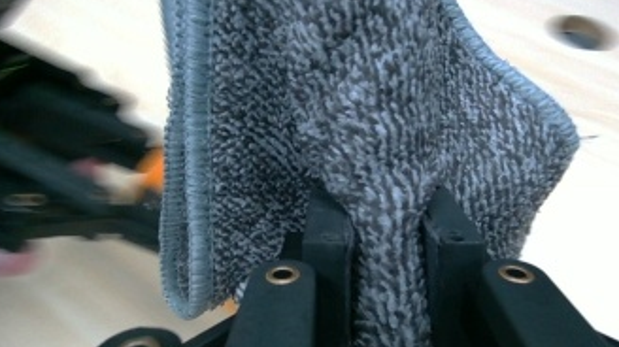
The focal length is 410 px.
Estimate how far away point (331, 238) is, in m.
0.075
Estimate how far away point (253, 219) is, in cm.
9.6
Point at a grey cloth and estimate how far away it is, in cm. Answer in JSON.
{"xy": [344, 89], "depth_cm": 8.1}
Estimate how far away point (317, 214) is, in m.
0.084
